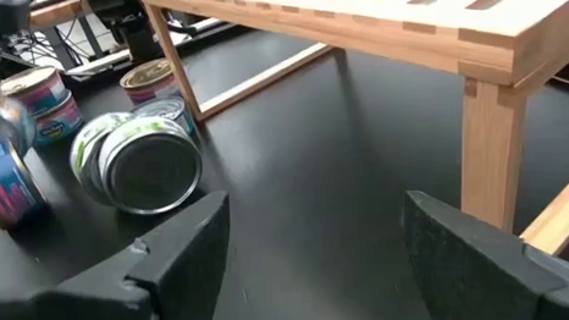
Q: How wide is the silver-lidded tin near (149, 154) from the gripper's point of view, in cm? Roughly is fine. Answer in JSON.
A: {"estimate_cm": 9}
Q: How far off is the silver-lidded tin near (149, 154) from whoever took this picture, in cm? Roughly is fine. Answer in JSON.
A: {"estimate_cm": 33}
